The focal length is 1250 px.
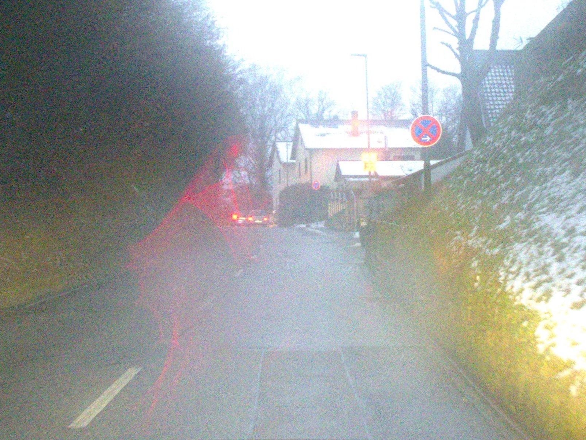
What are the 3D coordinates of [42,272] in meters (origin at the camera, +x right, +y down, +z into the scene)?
(-4.31, 0.89, 21.56)

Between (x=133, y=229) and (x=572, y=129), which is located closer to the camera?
(x=572, y=129)

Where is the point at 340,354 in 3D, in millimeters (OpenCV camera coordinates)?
(485, 1352, 12780)

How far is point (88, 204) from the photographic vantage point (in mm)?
31776

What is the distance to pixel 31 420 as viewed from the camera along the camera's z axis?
29.8 ft

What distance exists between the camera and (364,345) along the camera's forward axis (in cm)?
1368

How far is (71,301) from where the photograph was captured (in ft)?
69.9

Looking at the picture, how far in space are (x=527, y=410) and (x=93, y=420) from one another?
3.05 metres

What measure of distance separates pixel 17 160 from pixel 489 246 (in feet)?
49.5

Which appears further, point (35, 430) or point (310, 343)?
point (310, 343)

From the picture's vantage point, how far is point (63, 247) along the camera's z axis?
80.0ft

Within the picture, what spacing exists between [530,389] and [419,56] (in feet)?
51.0

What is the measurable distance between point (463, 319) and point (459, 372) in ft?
4.94

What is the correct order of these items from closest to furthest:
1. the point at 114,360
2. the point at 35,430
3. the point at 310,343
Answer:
1. the point at 35,430
2. the point at 114,360
3. the point at 310,343

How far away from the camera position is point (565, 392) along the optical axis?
7.60 meters

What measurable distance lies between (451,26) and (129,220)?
1359cm

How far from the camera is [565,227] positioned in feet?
34.8

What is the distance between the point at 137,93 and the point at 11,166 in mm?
4398

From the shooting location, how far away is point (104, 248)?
28.8 meters

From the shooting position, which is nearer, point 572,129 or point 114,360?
point 114,360

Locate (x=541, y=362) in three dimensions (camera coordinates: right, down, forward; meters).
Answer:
(1.66, 0.95, 8.41)

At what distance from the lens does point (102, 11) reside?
1833 centimetres

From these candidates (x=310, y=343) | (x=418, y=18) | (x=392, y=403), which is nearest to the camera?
(x=392, y=403)
